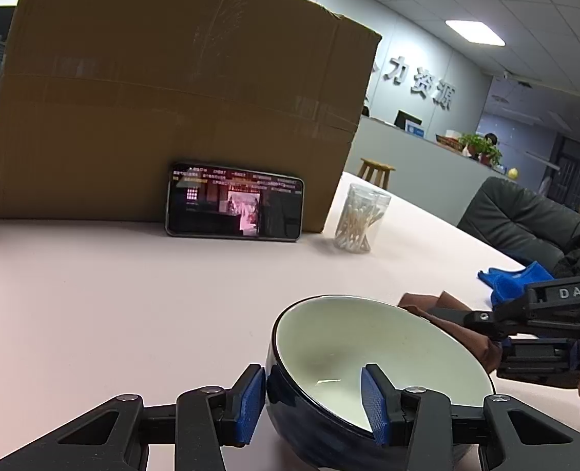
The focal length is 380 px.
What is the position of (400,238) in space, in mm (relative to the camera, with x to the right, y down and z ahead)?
(171, 3, 584)

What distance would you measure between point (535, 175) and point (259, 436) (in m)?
6.083

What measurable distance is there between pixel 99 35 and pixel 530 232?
5.217 feet

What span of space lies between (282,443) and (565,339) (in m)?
0.175

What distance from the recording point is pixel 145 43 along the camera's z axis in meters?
0.295

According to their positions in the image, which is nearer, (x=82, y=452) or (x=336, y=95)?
(x=82, y=452)

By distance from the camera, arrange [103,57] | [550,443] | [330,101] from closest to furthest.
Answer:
[550,443]
[103,57]
[330,101]

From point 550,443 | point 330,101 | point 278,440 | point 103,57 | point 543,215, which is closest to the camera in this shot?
point 550,443

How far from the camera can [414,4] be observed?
342.9 cm

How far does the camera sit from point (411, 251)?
0.530 meters

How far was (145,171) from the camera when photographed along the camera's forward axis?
0.347 metres

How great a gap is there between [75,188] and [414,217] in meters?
0.677

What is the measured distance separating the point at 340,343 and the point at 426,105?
5273mm

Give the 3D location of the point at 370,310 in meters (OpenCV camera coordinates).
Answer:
(0.039, 0.036, 0.182)

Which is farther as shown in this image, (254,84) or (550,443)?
(254,84)

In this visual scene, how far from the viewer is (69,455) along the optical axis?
0.197ft

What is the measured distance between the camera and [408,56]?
4316 mm

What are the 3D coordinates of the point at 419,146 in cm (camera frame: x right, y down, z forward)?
(100.6, -71.8, 287.6)

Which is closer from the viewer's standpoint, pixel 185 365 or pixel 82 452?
pixel 82 452

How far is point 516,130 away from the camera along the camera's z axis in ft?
16.715

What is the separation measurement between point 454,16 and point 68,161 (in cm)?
418.7

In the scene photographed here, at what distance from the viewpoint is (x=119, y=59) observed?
0.957ft

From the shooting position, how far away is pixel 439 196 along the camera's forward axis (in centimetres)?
303.6
